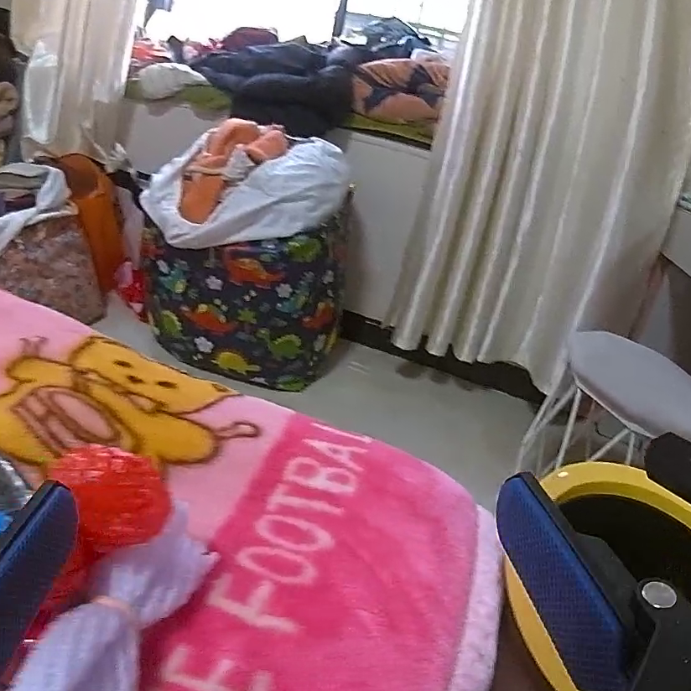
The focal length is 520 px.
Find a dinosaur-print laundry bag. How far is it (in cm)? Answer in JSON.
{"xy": [255, 314], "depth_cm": 120.9}
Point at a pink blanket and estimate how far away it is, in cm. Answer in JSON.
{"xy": [320, 680], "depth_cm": 21.8}
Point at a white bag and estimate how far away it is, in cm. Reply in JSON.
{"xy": [288, 196], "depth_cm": 108.9}
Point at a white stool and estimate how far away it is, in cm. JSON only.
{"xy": [632, 381], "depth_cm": 74.7}
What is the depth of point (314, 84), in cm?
131.8
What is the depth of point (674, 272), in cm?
111.1
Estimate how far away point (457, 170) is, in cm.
116.1
